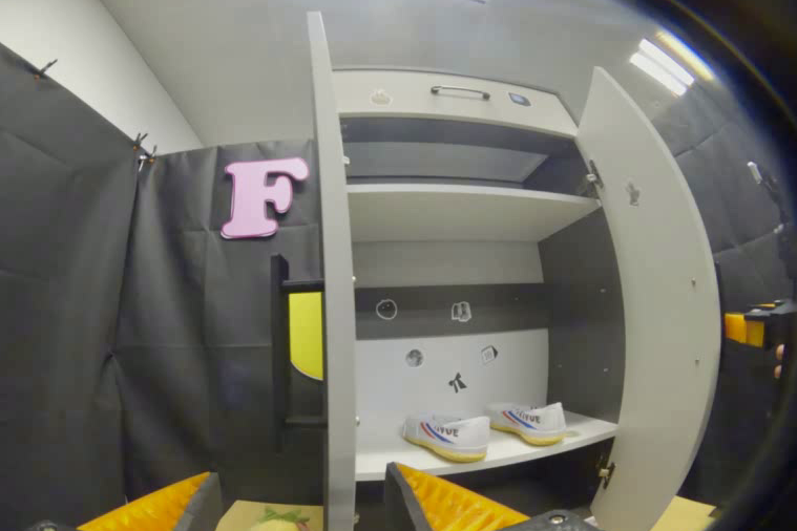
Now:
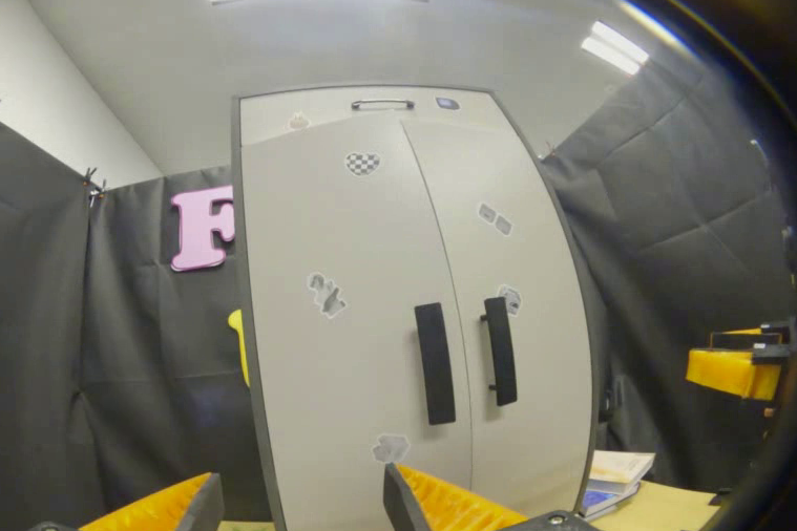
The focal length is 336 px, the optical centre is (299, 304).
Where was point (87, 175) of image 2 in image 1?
[137, 140]
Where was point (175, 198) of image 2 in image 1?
[230, 167]
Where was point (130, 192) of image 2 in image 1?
[182, 158]
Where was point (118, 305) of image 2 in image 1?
[162, 270]
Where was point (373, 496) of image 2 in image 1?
hidden
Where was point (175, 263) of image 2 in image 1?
[225, 231]
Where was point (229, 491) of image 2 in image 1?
[252, 467]
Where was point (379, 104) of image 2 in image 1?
[457, 91]
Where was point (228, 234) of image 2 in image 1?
[282, 206]
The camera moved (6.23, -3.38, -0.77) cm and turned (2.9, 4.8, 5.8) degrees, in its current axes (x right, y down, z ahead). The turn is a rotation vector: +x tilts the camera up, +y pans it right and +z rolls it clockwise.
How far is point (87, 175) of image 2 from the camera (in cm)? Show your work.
Same point in image 1: (137, 140)
Lens distortion: too large to triangulate
Estimated depth ≈ 122.2 cm
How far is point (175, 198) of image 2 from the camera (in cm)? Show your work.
Same point in image 1: (230, 167)
Lens distortion: too large to triangulate
Estimated depth ≈ 123.4 cm
